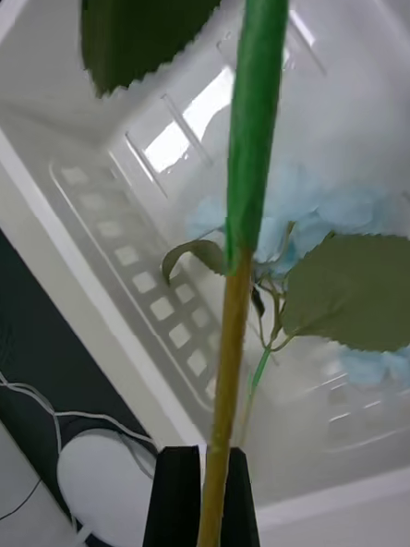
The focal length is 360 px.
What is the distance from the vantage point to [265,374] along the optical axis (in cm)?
33.2

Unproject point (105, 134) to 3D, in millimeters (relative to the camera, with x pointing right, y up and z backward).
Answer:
(-90, 126, -327)

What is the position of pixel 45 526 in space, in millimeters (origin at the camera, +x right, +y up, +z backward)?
(-681, -1081, -1521)

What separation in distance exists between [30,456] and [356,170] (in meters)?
1.890

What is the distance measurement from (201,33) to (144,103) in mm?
73

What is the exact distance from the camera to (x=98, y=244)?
10.56 inches

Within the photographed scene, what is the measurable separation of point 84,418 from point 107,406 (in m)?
0.143

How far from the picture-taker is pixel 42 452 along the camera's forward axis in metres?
1.608

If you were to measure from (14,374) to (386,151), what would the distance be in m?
1.702

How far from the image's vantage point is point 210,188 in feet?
1.032

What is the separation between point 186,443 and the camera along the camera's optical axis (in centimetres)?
25.2

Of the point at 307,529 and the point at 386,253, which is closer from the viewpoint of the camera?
the point at 386,253

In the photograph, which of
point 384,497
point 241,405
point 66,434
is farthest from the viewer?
point 66,434

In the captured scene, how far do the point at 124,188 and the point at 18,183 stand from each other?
100 mm

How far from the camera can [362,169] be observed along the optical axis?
0.882 feet

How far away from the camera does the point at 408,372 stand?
254 millimetres

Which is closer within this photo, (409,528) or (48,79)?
(48,79)

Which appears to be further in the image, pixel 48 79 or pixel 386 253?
pixel 48 79

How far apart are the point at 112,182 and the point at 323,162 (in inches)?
7.17

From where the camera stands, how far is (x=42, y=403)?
1532mm

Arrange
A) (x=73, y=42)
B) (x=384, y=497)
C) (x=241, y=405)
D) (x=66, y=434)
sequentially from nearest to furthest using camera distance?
1. (x=384, y=497)
2. (x=73, y=42)
3. (x=241, y=405)
4. (x=66, y=434)

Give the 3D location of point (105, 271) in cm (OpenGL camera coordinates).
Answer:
(-7.1, 0.2, -26.0)

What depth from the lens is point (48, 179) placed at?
0.262 m
